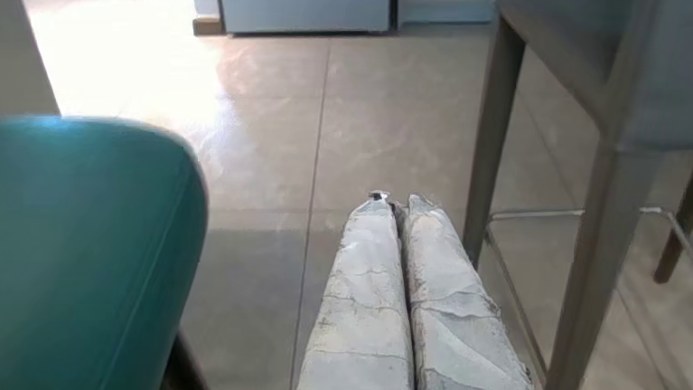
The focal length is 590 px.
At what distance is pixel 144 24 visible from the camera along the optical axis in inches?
98.38

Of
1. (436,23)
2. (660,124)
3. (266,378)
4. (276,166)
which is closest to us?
(660,124)

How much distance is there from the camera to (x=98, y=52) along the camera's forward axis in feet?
7.418

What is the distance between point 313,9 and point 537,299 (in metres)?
1.529

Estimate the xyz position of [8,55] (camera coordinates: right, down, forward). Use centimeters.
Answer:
(-60.8, -24.9, 107.5)

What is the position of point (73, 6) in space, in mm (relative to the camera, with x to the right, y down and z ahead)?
(-1235, -847, 2730)

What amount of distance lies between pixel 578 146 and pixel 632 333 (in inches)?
27.39

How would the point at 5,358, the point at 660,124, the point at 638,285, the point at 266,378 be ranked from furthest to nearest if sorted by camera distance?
the point at 638,285 > the point at 266,378 > the point at 660,124 > the point at 5,358

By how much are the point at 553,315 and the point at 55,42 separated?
2138 mm

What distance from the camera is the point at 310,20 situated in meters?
2.294

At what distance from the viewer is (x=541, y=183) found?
1.481 meters

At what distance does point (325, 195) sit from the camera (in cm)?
143.6

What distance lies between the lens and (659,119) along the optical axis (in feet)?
1.634

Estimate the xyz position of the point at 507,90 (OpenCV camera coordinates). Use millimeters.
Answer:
(243, -155, 905)

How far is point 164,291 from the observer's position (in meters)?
0.289

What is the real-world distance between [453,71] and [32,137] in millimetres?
1809

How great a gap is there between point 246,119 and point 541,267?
38.44 inches

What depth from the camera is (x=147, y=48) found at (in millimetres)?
2268

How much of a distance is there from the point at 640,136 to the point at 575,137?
123.2cm

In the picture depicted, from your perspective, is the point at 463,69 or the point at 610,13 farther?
the point at 463,69

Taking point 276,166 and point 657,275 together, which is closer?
point 657,275

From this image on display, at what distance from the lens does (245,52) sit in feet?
7.263

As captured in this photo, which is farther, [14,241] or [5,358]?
[14,241]
